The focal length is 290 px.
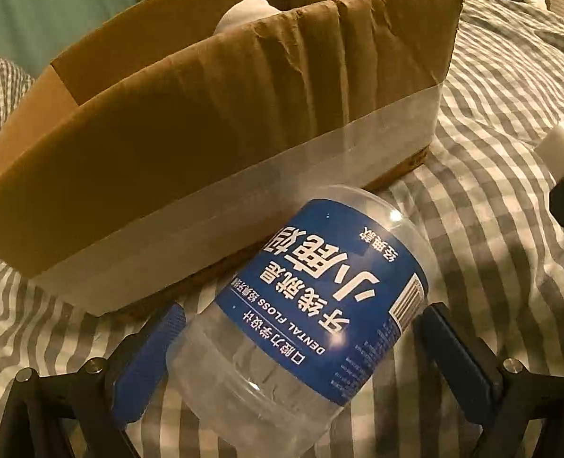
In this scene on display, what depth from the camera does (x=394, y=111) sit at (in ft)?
0.340

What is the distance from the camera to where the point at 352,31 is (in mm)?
69

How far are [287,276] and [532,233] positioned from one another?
124 mm

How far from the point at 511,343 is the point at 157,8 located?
30.3 centimetres

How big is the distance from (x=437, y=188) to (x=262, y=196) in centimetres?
9.4

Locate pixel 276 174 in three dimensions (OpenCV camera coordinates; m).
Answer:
(-0.002, -0.019, 0.101)

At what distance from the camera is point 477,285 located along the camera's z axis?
0.103 metres

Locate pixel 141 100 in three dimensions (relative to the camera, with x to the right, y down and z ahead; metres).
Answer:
(-0.035, -0.031, 0.060)

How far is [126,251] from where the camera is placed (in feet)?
0.319

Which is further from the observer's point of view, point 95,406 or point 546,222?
point 546,222

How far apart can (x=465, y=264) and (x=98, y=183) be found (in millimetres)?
142

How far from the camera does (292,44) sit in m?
0.066

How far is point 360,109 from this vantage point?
0.095 meters

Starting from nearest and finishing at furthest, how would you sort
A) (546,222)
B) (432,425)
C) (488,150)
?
(432,425) → (546,222) → (488,150)

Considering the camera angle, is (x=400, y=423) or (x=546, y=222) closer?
(x=400, y=423)

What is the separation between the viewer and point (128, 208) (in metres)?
0.083

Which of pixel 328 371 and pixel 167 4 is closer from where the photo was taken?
pixel 328 371

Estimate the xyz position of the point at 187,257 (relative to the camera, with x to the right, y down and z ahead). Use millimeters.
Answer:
(-39, 12, 116)

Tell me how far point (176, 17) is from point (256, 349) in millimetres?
236

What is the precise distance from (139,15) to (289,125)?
189 millimetres

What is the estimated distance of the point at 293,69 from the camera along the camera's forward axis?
2.83 inches

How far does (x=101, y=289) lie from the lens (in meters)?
0.108

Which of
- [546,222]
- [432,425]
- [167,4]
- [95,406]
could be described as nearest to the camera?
[95,406]
